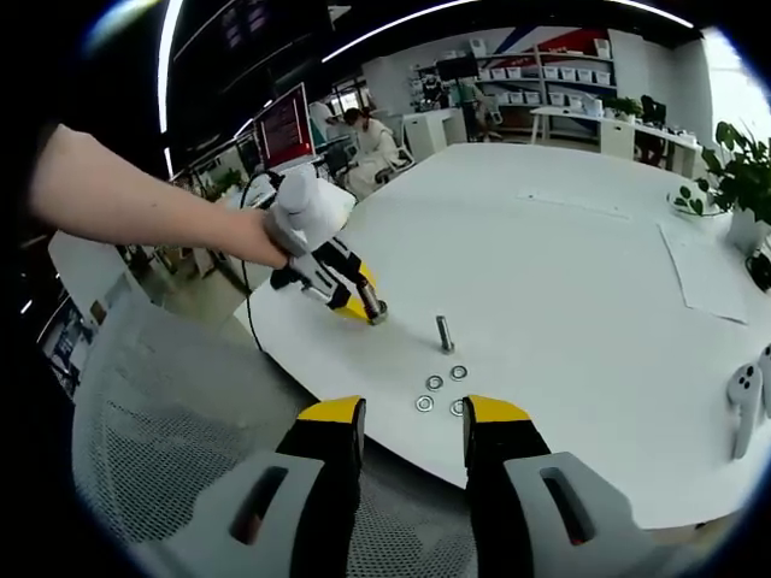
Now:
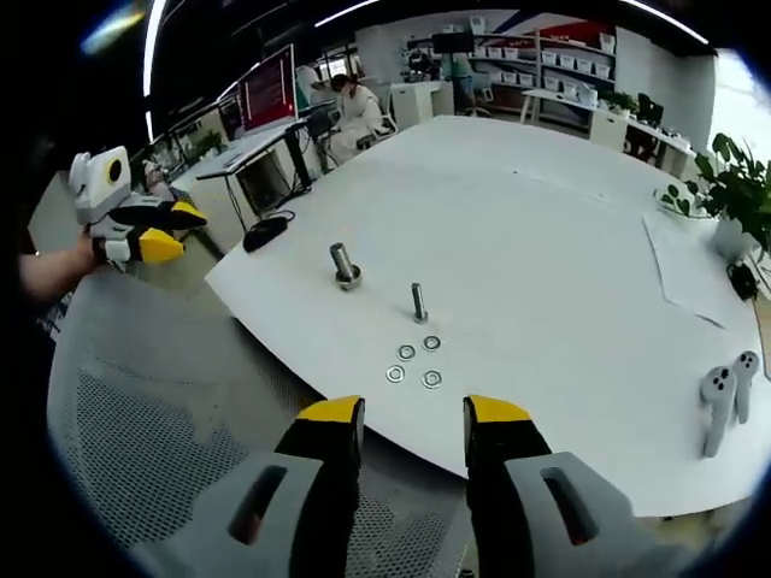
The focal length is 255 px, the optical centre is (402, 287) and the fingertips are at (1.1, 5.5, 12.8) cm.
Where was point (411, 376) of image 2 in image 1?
[439, 405]
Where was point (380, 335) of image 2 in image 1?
[407, 367]
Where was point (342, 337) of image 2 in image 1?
[371, 370]
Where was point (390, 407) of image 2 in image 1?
[418, 435]
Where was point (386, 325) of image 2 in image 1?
[413, 357]
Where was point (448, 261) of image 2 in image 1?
[470, 291]
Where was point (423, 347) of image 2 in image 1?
[450, 377]
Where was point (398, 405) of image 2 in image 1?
[426, 433]
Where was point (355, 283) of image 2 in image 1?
[382, 318]
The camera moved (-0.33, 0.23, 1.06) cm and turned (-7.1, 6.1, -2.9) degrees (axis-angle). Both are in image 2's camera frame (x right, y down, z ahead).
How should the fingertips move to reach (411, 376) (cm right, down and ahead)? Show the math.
Same point in image 1: (439, 405)
Lens distortion: small
With the camera's turn undone = (439, 405) rotated by (7.1, -6.1, 2.9) degrees = (406, 369)
Disparity in y = 369 - 376 = -7 px, too small to triangulate
Depth ~ 25.6 cm
Right of the camera ~ 0.9 cm
Down from the camera ~ 9.4 cm
From the fingertips = (right, down, depth) - fingertips = (0.9, 9.4, 25.6) - (1.1, 5.5, 12.8) = (-0.2, 3.9, 12.8) cm
Would the fingertips close on that exact spot? no
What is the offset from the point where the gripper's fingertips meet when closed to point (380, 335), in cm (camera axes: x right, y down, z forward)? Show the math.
Same point in image 1: (407, 367)
Lens distortion: small
With the camera's turn undone = (407, 367) rotated by (7.1, -6.1, 2.9) degrees = (377, 333)
Disparity in x = 377 - 380 = -3 px, too small to triangulate
Depth ~ 29.4 cm
Right of the camera ~ -2.6 cm
Down from the camera ~ 5.7 cm
From the fingertips = (right, down, depth) - fingertips = (-2.6, 5.7, 29.4) - (1.1, 5.5, 12.8) = (-3.7, 0.2, 16.6) cm
Would the fingertips close on that exact spot? no
